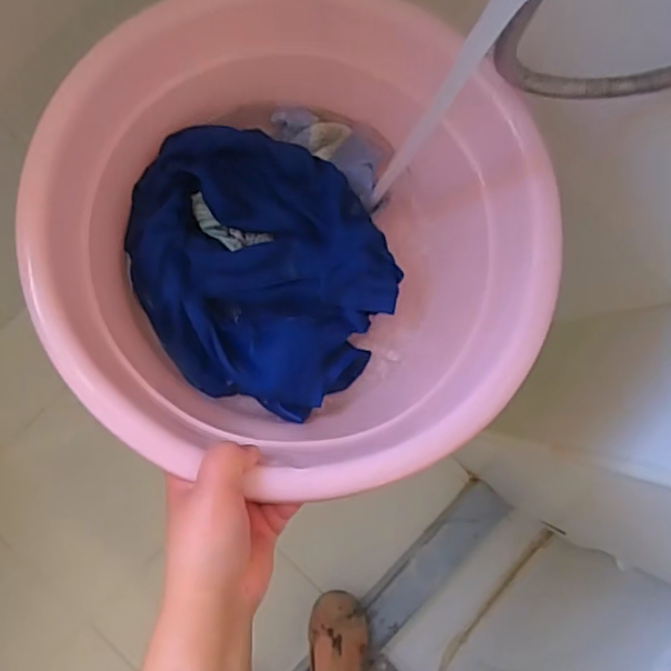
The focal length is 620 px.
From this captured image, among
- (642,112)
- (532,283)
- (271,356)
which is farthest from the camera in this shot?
(642,112)

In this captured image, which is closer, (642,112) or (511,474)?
(642,112)

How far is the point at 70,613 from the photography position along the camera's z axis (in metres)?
1.271

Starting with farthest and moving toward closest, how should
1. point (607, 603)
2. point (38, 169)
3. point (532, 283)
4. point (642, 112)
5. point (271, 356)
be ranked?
point (607, 603), point (642, 112), point (271, 356), point (532, 283), point (38, 169)

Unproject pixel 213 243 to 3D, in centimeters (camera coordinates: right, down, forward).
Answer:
(-9.3, -6.9, 46.2)

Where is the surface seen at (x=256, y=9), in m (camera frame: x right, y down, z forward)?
(-0.054, -0.220, 0.416)

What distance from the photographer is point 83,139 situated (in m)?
0.391

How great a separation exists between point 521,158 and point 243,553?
1.011ft

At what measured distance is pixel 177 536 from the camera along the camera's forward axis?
334 mm

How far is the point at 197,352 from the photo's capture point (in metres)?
0.446

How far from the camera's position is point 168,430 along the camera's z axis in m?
0.375

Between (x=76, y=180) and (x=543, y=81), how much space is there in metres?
0.315

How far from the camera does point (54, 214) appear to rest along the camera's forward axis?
37.6 cm

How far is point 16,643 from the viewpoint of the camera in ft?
4.001

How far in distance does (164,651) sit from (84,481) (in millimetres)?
1070

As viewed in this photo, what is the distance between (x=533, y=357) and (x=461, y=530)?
70.4cm

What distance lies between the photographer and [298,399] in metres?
0.452

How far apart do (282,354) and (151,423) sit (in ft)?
0.399

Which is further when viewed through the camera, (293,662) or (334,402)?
(293,662)

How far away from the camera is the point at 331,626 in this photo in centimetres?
94.7

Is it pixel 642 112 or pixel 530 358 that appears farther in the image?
pixel 642 112

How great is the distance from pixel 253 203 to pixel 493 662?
2.745ft

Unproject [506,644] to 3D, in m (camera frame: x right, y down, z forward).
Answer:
(0.257, 0.470, 0.947)
